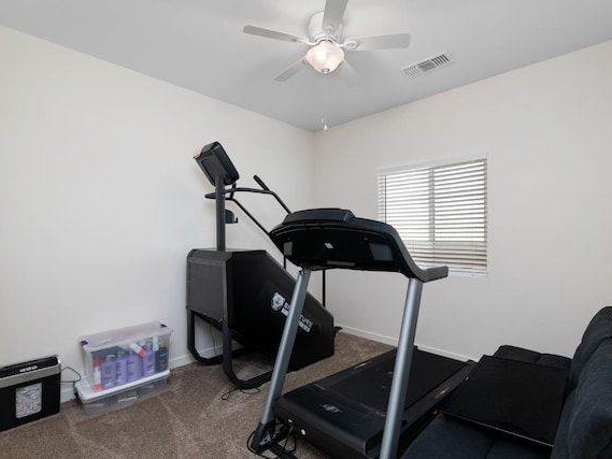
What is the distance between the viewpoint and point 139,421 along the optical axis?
2.05 m

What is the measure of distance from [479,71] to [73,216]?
3.35 meters

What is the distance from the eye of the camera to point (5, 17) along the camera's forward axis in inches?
79.8

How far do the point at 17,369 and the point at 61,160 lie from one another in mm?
1382

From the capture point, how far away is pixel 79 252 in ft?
7.79

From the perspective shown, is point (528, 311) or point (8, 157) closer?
point (8, 157)

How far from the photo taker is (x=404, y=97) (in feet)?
10.2

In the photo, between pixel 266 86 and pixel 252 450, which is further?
pixel 266 86

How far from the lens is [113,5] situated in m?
1.93

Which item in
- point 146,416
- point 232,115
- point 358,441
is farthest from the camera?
point 232,115

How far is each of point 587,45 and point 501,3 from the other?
0.93 m

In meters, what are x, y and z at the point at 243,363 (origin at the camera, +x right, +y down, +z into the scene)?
(-0.58, 1.25, 2.99)

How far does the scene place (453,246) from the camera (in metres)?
3.01

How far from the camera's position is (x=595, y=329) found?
1.61 m

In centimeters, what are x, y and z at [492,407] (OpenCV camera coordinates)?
(85, 81, 142)

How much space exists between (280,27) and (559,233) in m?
2.50

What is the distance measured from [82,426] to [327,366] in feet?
5.87

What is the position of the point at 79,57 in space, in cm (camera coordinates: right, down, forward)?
(-166, -126, 238)

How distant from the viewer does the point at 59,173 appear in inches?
90.6

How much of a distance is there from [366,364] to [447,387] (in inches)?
22.4

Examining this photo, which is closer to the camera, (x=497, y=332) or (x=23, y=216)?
(x=23, y=216)

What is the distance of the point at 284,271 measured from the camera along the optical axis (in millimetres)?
2799

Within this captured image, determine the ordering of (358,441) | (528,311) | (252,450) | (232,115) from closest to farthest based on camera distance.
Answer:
(358,441) → (252,450) → (528,311) → (232,115)
